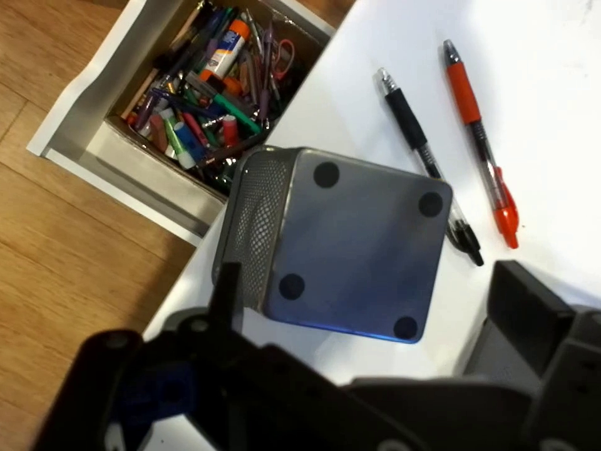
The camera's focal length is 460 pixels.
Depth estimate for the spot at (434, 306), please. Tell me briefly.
31.1 cm.
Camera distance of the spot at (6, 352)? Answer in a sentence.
I'd say 97.7 cm.
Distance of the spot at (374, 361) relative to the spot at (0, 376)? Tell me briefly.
Around 100.2 cm, point to point.
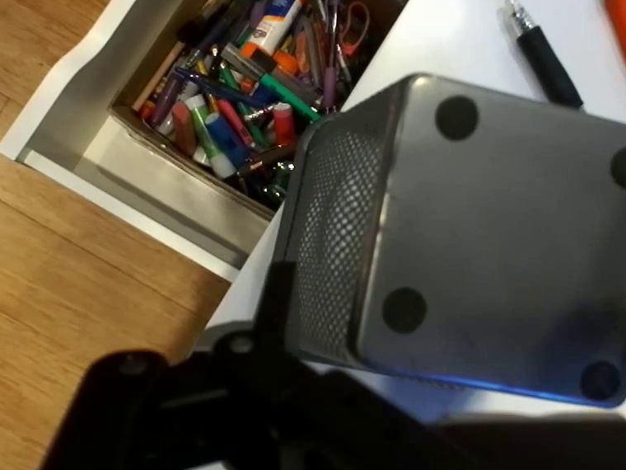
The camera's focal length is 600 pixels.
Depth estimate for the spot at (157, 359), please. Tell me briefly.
11.3 cm.
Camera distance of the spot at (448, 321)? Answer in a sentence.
I'd say 13.1 cm.
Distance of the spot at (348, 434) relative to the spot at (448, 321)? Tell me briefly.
Around 5.3 cm, point to point.
